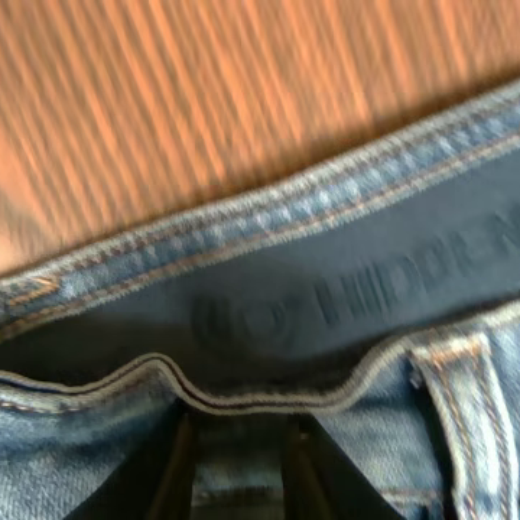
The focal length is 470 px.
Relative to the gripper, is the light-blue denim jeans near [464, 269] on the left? no
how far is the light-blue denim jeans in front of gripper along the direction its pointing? Around 17 mm to go.
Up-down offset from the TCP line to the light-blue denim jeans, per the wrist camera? About 28 mm up.
